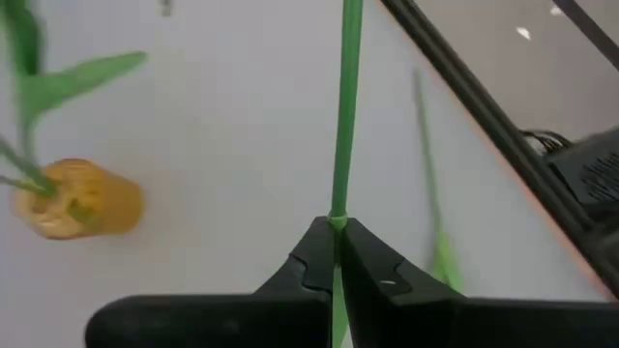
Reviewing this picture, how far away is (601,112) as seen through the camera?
1219mm

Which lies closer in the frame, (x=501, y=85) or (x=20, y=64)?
(x=20, y=64)

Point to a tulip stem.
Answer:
(345, 116)

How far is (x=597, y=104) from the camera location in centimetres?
122.5

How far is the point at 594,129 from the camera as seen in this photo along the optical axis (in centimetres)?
120.7

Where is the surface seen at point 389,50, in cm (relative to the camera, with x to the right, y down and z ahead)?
(9.3, -14.8, 36.9)

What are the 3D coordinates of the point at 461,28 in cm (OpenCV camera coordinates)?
(63.3, -61.9, 130.1)

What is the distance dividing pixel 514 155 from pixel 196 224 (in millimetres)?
352

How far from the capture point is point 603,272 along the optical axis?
1.013 ft

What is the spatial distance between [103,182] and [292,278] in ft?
0.93

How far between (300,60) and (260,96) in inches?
2.52

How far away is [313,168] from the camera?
34.5cm

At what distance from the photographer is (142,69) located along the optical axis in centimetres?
37.6

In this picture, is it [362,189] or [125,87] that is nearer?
[362,189]

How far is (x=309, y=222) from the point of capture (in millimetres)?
334

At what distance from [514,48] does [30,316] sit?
1.63 m

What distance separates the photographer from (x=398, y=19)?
0.37m

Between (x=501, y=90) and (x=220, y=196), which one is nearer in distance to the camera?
(x=220, y=196)
